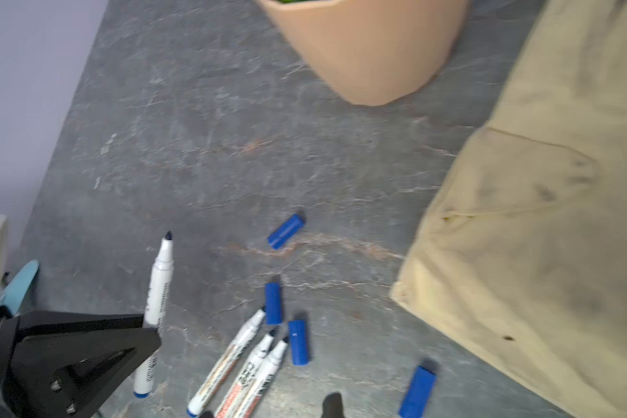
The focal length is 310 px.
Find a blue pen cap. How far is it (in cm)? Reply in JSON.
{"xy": [290, 226], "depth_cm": 27.5}
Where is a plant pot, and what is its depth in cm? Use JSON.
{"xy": [374, 36], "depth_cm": 17.8}
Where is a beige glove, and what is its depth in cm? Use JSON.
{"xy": [557, 267], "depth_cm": 18.8}
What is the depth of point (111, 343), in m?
0.20
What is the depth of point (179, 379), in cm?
32.5
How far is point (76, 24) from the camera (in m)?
0.52
